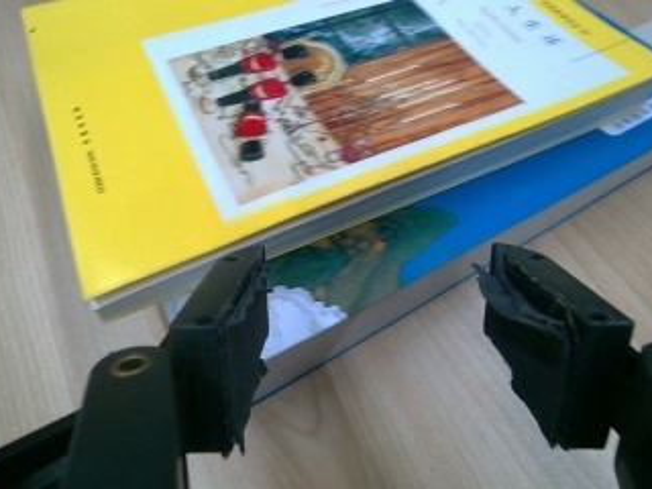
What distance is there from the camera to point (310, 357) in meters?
0.146

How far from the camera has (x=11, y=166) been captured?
20.1 centimetres

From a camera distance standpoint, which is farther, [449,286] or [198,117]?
[449,286]

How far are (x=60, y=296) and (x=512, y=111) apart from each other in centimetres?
18.2

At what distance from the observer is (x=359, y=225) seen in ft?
0.492

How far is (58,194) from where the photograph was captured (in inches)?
7.65

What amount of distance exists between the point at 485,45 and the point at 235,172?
0.374 feet

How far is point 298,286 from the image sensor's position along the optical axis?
0.138 metres

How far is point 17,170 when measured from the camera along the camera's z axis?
0.657 ft

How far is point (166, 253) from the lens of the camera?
0.126m

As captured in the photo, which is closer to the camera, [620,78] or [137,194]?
[137,194]

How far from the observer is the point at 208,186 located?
0.451 ft

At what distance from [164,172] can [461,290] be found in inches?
4.70

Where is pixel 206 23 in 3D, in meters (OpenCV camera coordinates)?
(-0.048, -0.088, 0.177)

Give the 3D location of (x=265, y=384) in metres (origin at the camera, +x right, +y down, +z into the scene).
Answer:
(-0.019, 0.045, 0.143)

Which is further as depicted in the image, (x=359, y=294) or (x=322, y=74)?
(x=322, y=74)

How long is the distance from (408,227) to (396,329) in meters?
0.043

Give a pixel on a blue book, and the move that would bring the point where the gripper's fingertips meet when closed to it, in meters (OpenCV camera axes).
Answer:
(563, 168), offset (0.077, -0.037, 0.051)
